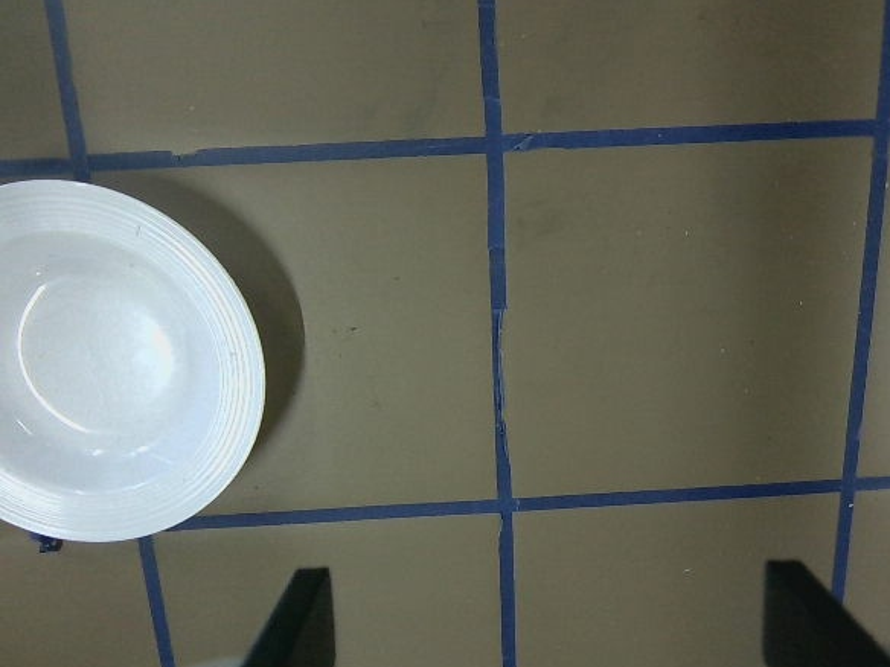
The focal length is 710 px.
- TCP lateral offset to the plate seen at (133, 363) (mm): left by 235
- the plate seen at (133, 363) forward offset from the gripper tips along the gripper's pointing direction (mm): 281
